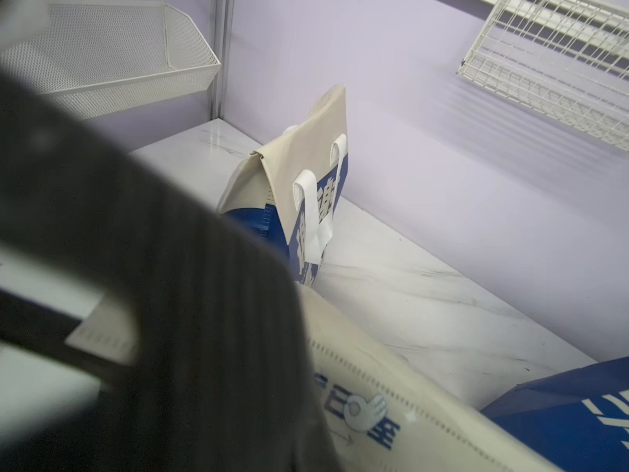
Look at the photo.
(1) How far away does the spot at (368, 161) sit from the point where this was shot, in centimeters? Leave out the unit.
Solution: 58.2
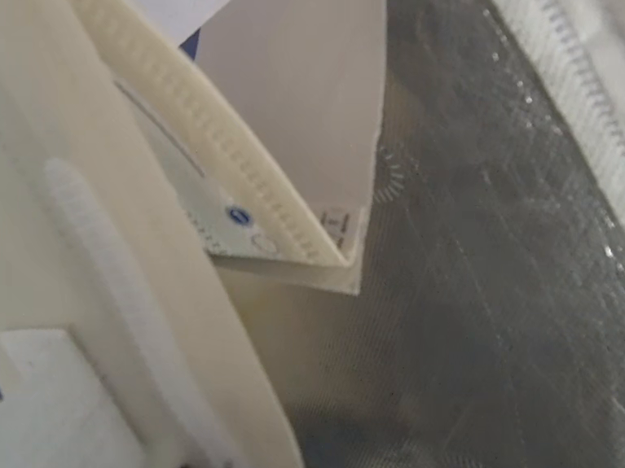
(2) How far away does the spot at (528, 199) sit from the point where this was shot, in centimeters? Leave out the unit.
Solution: 9.1
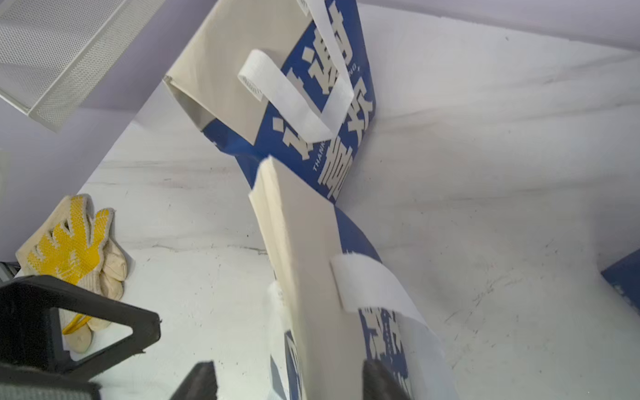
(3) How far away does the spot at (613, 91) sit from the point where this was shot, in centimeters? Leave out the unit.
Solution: 41.4
